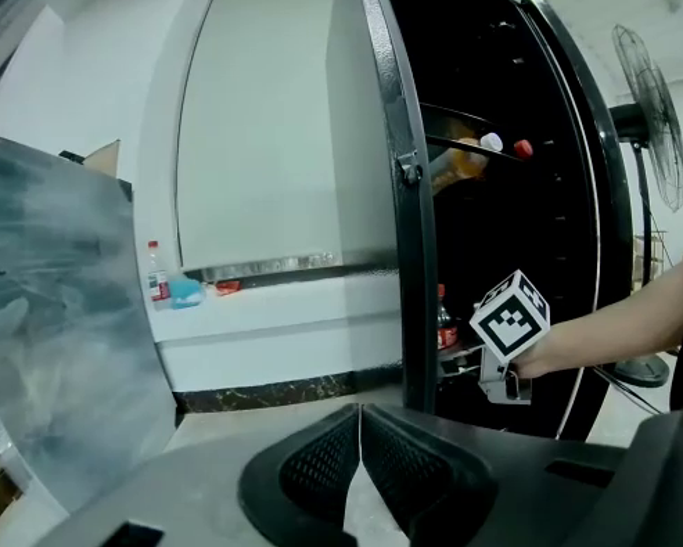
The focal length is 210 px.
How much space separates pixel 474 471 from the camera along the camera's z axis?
0.035 meters

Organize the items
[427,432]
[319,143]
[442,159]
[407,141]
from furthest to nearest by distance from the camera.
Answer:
1. [319,143]
2. [442,159]
3. [407,141]
4. [427,432]

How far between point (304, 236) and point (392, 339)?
67.3 centimetres

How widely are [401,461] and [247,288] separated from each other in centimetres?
89.5

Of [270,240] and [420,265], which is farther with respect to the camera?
[270,240]

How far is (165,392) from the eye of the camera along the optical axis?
50.5 centimetres

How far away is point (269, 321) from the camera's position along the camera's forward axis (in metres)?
0.602

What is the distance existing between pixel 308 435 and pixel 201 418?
0.789 meters

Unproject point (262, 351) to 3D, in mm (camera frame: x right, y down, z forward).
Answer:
(-249, 237, 604)

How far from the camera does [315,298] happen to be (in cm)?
62.2

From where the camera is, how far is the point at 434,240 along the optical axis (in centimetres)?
16.4

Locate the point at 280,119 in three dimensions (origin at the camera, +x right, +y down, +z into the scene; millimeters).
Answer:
(-245, -620, 749)

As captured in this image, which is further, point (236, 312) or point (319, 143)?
point (319, 143)

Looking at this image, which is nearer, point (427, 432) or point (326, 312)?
point (427, 432)

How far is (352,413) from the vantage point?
8.8 centimetres

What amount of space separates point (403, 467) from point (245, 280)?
35.56 inches

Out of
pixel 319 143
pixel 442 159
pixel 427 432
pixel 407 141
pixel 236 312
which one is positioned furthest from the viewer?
pixel 319 143

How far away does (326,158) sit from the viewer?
2.592ft

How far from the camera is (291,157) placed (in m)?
0.771

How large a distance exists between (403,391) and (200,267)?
0.862 meters

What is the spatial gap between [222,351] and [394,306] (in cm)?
61.8

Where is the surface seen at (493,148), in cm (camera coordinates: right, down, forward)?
(22.0, -19.3, 24.9)

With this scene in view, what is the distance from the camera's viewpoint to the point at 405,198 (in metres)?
0.160
